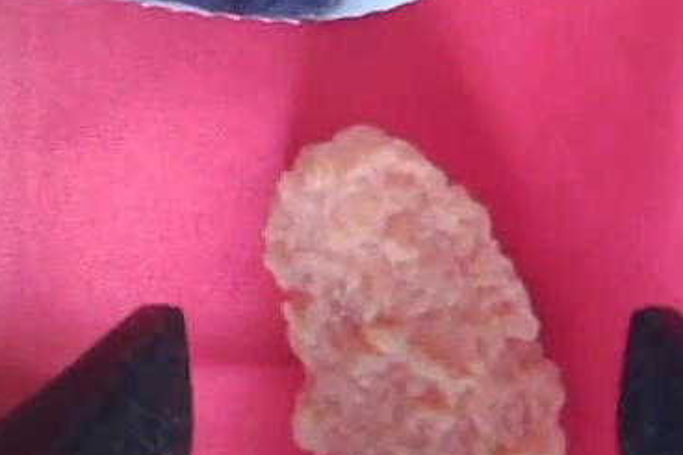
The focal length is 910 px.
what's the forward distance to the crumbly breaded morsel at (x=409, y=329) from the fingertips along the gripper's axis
approximately 1.5cm
